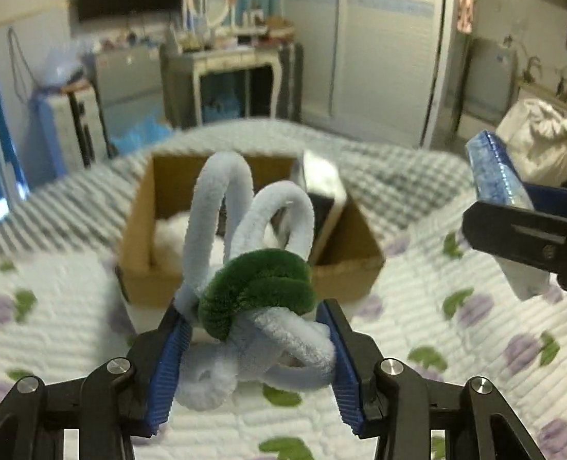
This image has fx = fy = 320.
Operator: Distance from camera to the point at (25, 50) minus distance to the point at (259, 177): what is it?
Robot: around 746 millimeters
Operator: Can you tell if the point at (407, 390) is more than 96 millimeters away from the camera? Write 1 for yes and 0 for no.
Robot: 0
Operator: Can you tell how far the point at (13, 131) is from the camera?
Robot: around 1304 millimeters
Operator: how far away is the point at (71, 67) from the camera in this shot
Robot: around 1208 millimeters
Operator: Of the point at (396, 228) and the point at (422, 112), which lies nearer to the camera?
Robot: the point at (396, 228)
